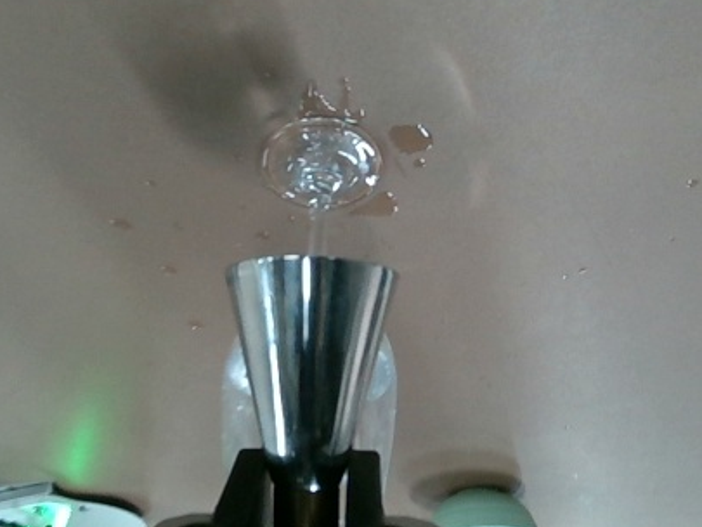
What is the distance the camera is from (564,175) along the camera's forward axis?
15.53 inches

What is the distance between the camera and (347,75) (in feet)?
1.117

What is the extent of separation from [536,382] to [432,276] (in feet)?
0.600

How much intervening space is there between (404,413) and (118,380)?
261 millimetres

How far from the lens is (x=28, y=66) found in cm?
33.6

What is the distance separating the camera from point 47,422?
65.0cm

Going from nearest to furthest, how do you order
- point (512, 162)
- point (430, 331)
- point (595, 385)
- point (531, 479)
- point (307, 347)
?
point (307, 347) < point (512, 162) < point (430, 331) < point (595, 385) < point (531, 479)

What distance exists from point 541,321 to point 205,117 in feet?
0.977

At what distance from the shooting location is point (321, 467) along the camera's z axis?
14.8cm

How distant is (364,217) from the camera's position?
1.386 ft

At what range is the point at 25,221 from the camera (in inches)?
16.73

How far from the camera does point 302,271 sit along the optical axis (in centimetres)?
14.5

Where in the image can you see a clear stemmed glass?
(321, 162)

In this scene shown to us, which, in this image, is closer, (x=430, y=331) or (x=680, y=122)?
(x=680, y=122)

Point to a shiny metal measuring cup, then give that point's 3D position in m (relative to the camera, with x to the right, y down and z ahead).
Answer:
[311, 349], at (-0.009, 0.019, 0.146)

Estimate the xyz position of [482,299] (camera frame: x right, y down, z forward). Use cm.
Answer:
(9.6, 2.6, 49.1)

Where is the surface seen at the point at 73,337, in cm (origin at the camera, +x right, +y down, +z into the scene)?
(-22.0, 5.9, 53.2)

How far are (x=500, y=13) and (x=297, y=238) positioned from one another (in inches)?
7.59

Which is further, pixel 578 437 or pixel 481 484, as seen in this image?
pixel 481 484
